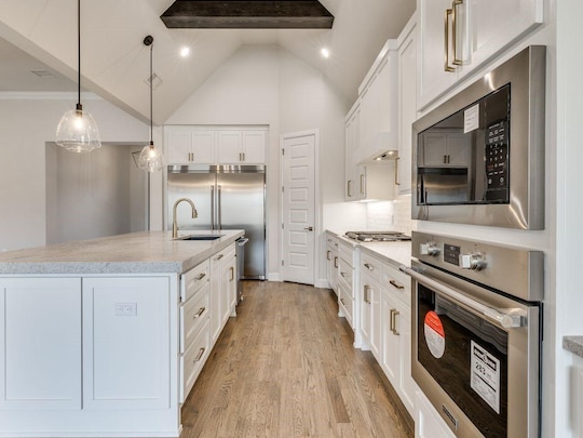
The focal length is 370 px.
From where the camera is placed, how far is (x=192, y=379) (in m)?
2.14

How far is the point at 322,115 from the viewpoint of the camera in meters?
5.60

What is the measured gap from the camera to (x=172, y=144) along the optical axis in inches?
236

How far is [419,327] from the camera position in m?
1.50

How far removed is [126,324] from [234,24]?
3.96 meters

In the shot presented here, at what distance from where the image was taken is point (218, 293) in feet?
9.80

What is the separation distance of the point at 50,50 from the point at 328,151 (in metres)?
3.58

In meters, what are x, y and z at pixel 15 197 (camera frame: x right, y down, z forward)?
(-4.63, -0.36, 6.11)

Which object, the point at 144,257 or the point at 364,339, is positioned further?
the point at 364,339

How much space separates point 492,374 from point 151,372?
153 centimetres

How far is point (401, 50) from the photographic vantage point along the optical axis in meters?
2.59

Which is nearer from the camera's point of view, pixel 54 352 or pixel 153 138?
pixel 54 352

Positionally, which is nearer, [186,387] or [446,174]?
[446,174]

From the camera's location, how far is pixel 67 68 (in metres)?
3.37

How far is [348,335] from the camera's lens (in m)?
3.35

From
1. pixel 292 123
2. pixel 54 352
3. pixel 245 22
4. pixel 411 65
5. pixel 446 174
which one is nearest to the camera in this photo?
pixel 446 174

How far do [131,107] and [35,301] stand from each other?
3647 mm

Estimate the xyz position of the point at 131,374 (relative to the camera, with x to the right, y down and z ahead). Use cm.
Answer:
(-80, 77, 182)

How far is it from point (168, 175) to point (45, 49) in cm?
309

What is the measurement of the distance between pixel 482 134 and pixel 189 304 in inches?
65.6

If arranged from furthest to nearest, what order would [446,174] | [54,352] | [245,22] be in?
[245,22] → [54,352] → [446,174]

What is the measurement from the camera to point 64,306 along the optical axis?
5.92ft

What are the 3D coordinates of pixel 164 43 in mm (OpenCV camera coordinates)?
(-1526, -2100, 4433)
